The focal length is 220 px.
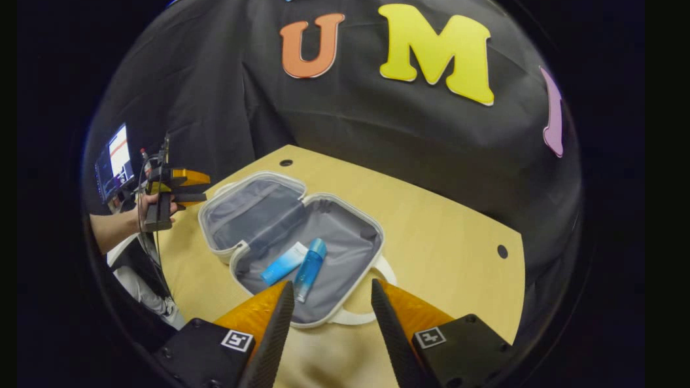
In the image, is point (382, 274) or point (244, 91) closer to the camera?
point (382, 274)

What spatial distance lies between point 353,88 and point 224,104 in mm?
468

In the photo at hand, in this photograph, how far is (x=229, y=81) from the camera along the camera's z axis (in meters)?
0.59

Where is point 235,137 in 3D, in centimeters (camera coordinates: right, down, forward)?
(-41.3, -25.8, 72.9)

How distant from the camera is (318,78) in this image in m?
0.57

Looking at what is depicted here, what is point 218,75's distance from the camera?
567 mm

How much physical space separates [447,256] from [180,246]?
668 millimetres

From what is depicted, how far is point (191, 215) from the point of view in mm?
496

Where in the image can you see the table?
(448, 240)

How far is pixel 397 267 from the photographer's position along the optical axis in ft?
1.41

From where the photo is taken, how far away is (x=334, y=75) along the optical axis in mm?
564

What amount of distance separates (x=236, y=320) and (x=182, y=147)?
3.302ft

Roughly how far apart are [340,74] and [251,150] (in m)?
0.46

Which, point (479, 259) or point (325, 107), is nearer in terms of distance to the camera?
point (479, 259)

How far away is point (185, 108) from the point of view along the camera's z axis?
64.1 cm

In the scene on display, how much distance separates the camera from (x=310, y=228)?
0.46 meters

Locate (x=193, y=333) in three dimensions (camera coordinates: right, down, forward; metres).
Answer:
(-0.064, 0.066, 0.054)

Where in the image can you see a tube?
(282, 264)

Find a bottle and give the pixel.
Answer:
[309, 277]
